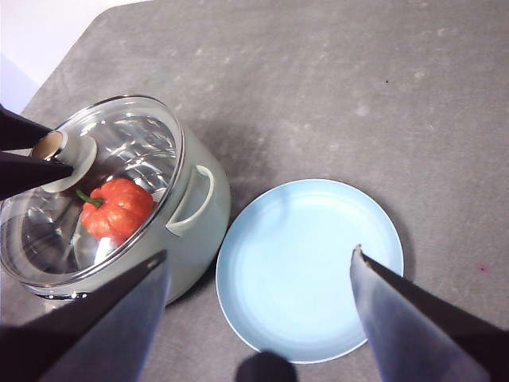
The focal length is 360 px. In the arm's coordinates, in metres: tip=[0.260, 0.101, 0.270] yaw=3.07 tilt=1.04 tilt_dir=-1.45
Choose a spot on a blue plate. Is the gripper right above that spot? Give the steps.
Blue plate: pixel (285, 294)
Going straight down, the gripper lands at: (344, 379)
Gap right in the picture ≈ -0.052 m
Gap up in the picture ≈ 0.082 m
Picture right, in the arm's axes = (cos(yaw), sin(yaw)) = (cos(3.07), sin(3.07)) = (-0.997, 0.072)
Picture up, in the arm's axes = (-sin(yaw), cos(yaw)) = (-0.072, -0.997)
Move = gap right × picture right + gap up × picture up = -0.052 × (-0.997, 0.072) + 0.082 × (-0.072, -0.997) = (0.046, -0.085) m
Target = tip + move = (0.260, 0.101) + (0.046, -0.085) = (0.306, 0.016) m
Length of the move = √(0.046² + (-0.085)²) = 0.097 m
Lined up (within 0.02 m)? 0.097 ≥ 0.02, so no
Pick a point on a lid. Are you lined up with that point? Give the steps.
Lid: pixel (135, 134)
Going straight down, the gripper lands at: (344, 379)
Gap right in the picture ≈ -0.216 m
Gap up in the picture ≈ 0.270 m
Picture right, in the arm's axes = (cos(yaw), sin(yaw)) = (cos(3.07), sin(3.07)) = (-0.997, 0.072)
Picture up, in the arm's axes = (-sin(yaw), cos(yaw)) = (-0.072, -0.997)
Move = gap right × picture right + gap up × picture up = -0.216 × (-0.997, 0.072) + 0.270 × (-0.072, -0.997) = (0.196, -0.285) m
Target = tip + move = (0.260, 0.101) + (0.196, -0.285) = (0.456, -0.184) m
Length of the move = √(0.196² + (-0.285)²) = 0.346 m
Lined up (within 0.02 m)? 0.346 ≥ 0.02, so no
